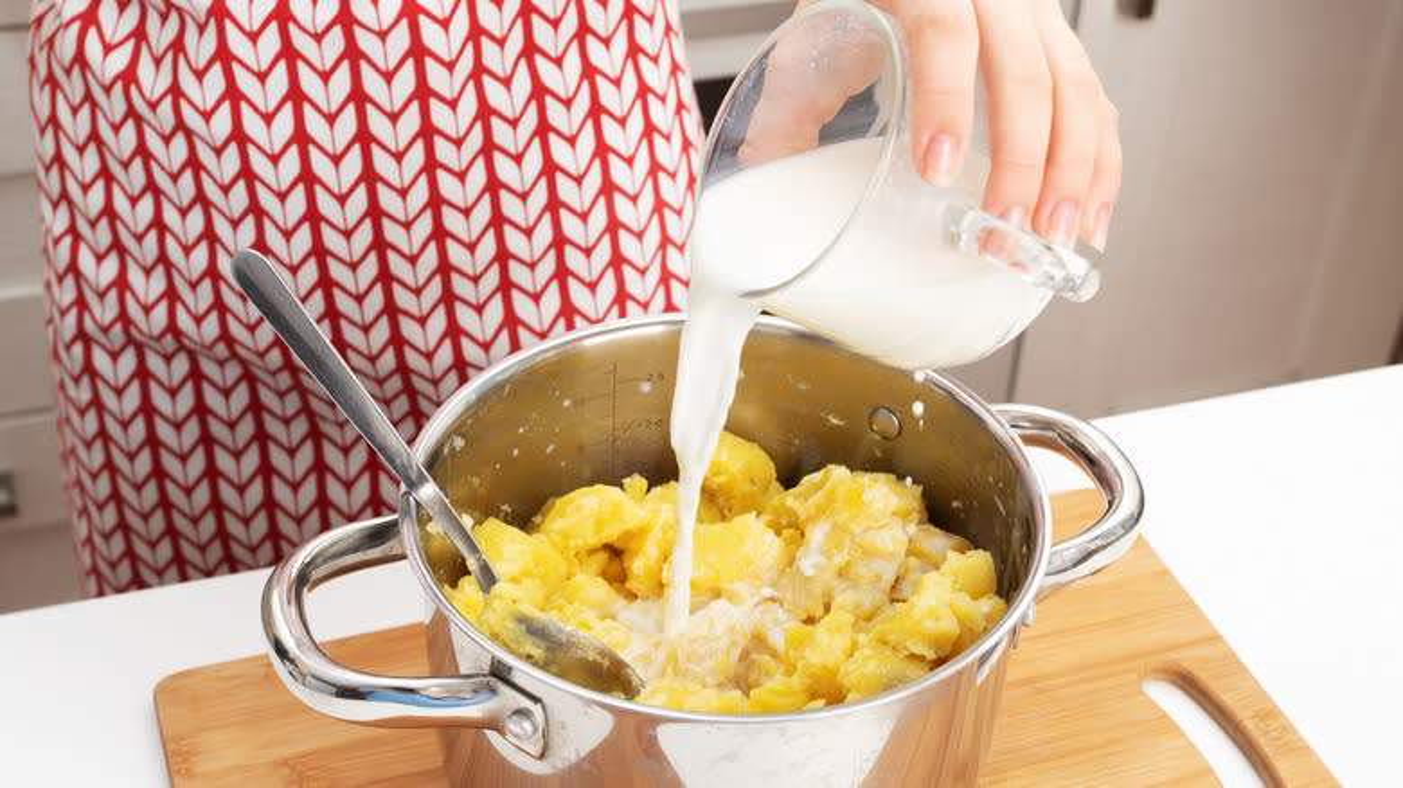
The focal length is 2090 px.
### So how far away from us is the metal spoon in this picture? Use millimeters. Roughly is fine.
Looking through the camera, the metal spoon is about 662 millimeters away.

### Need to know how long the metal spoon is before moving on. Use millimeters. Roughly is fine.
Judging from the image, the metal spoon is about 189 millimeters long.

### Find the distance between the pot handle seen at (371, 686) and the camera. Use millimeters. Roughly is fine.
From the viewpoint of this photo, the pot handle seen at (371, 686) is 608 millimeters away.

